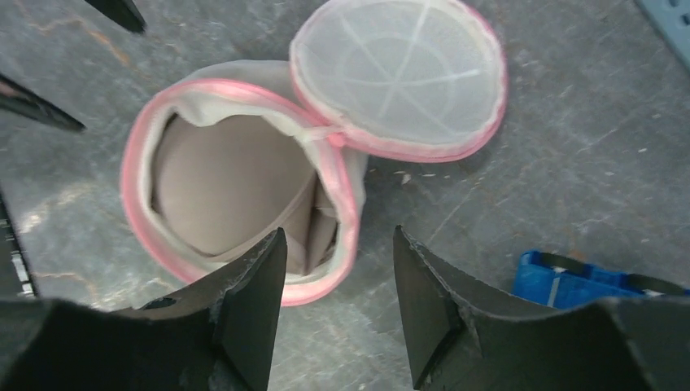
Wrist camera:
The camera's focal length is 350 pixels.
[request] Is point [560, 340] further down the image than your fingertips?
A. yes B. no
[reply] A
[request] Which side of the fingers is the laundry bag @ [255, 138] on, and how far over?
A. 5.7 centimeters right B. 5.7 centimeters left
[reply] B
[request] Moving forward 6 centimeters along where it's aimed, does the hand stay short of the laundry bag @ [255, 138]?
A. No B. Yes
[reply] B
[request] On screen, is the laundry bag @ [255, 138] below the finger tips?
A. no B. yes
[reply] A
